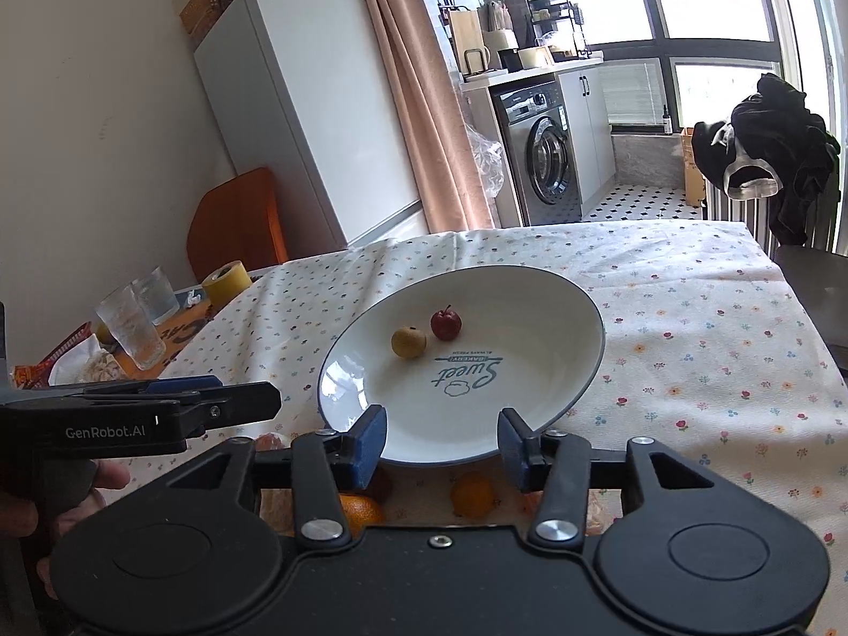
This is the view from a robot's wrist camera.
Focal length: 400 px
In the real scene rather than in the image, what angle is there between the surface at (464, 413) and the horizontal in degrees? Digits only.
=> 1
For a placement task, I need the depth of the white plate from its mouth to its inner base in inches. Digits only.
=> 1.3
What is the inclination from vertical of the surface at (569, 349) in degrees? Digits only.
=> 51
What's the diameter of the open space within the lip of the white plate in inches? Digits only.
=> 7.7
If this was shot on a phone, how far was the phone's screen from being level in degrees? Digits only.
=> 58
